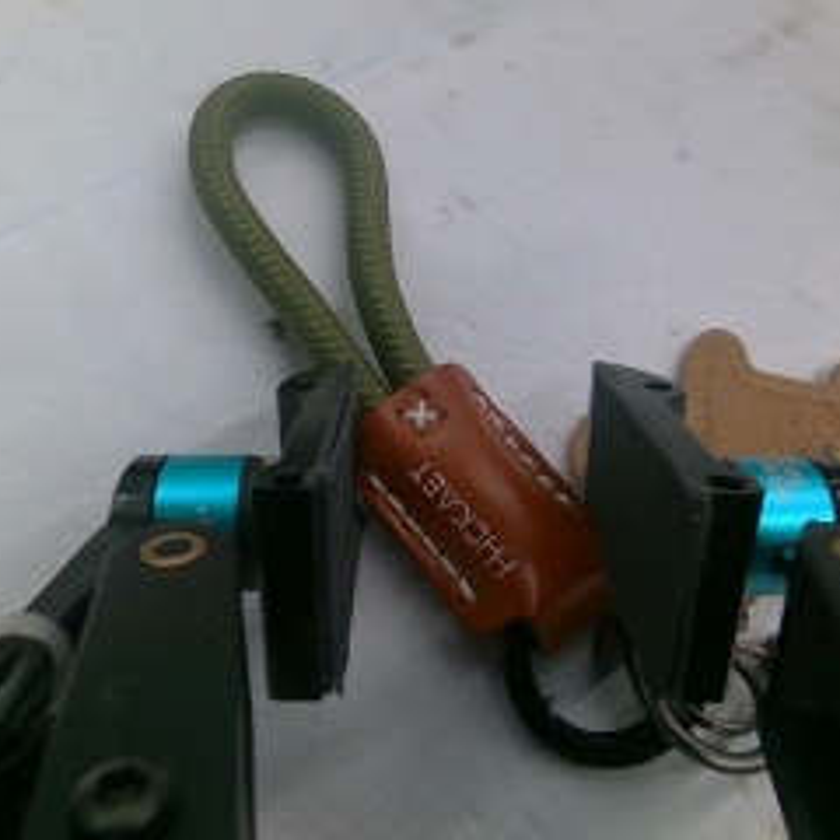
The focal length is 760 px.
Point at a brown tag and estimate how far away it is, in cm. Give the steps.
Position in the image: (484, 516)
Endpoints: (391, 399), (576, 628)
Span in the image = √((576 - 391)² + (628 - 399)²) = 294 px
Physical span ≈ 3.6 cm
Depth = focal length · physical span / span in the image = 760 · 3.6 / 294 = 9.3 cm
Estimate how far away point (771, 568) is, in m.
0.08
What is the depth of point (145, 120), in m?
0.14
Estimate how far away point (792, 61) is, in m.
0.17
